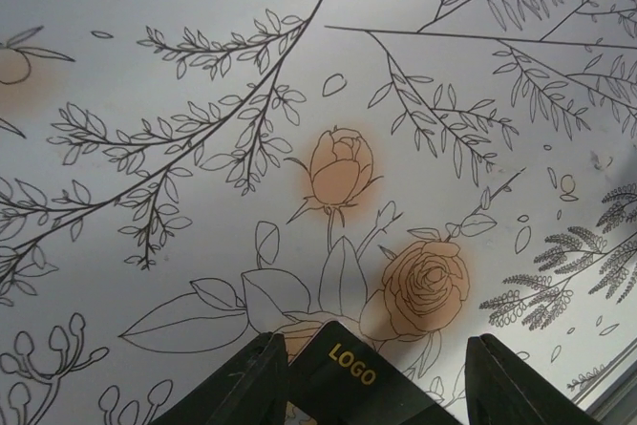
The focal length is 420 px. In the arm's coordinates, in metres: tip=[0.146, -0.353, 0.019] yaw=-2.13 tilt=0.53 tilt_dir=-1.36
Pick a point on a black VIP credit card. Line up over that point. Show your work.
Black VIP credit card: at (352, 392)
Going straight down, the gripper lands at: (360, 338)
Error right in the image ≈ -0.003 m
Error up in the image ≈ -0.014 m
Image right, in the arm's axes = (cos(yaw), sin(yaw)) = (cos(-2.13), sin(-2.13)) = (-0.531, -0.848)
Image up, in the arm's axes = (-sin(yaw), cos(yaw)) = (0.848, -0.531)
Move = error right × image right + error up × image up = -0.003 × (-0.531, -0.848) + (-0.014) × (0.848, -0.531) = (-0.010, 0.010) m
Target = tip + move = (0.146, -0.353) + (-0.010, 0.010) = (0.136, -0.343) m
Distance to move = √((-0.010)² + 0.010²) = 0.014 m
Lined up to begin with (within 0.02 m)? 0.014 < 0.02, so yes
